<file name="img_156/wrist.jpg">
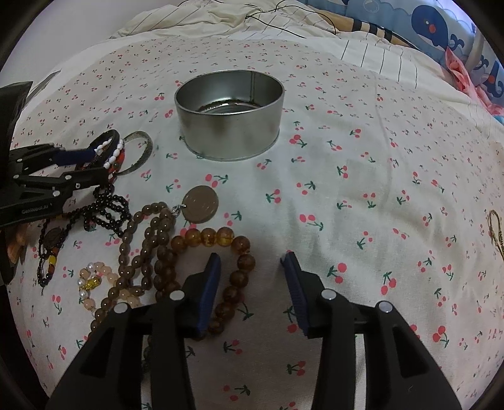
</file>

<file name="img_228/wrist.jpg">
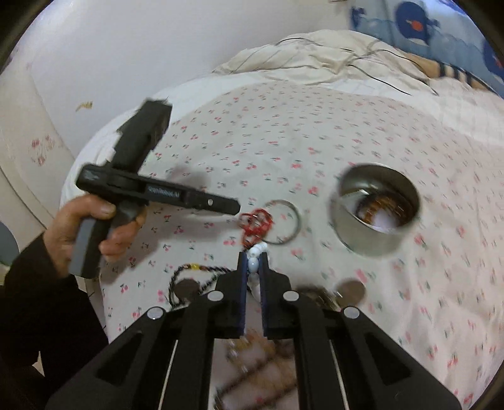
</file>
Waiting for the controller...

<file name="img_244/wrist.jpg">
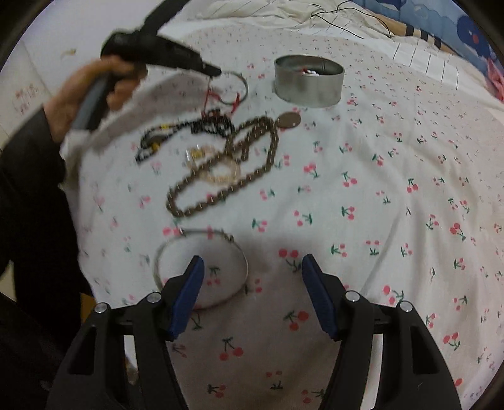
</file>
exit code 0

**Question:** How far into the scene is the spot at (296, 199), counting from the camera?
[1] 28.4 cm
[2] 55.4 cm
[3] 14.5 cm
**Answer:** 3

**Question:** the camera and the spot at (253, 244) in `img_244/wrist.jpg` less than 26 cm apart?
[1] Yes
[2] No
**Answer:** 1

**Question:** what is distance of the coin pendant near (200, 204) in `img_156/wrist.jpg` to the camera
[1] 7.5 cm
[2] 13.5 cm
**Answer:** 2

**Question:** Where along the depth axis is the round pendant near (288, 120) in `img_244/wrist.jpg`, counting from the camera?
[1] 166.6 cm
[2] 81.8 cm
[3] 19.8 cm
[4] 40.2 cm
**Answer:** 3

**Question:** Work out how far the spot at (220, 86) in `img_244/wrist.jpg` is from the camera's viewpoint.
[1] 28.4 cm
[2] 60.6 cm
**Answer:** 1

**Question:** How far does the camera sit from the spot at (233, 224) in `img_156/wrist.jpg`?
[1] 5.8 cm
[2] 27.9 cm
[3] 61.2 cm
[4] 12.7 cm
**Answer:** 4

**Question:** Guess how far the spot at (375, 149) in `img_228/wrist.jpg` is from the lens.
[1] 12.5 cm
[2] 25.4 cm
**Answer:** 2

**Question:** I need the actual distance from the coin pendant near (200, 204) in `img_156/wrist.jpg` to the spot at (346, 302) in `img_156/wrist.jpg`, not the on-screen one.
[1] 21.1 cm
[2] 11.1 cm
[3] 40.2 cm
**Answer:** 2

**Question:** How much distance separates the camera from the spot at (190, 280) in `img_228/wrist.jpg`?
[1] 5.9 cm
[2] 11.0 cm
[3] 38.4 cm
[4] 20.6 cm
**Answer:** 4

